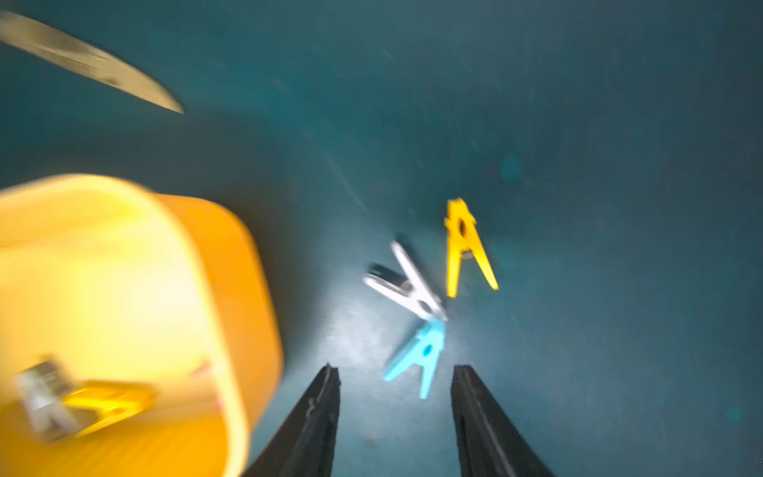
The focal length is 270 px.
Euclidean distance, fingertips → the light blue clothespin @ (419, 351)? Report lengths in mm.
88
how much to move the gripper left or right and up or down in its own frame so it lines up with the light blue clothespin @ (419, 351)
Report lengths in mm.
right 18, then down 56
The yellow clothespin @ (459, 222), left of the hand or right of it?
right
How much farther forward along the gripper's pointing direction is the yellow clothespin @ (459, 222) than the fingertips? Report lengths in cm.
9.5
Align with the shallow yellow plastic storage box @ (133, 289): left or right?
left
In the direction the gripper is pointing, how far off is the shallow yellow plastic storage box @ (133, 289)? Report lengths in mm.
94
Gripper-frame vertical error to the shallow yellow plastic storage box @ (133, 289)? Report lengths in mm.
down 32
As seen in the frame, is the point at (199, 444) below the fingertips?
yes
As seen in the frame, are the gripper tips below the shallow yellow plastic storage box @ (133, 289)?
yes
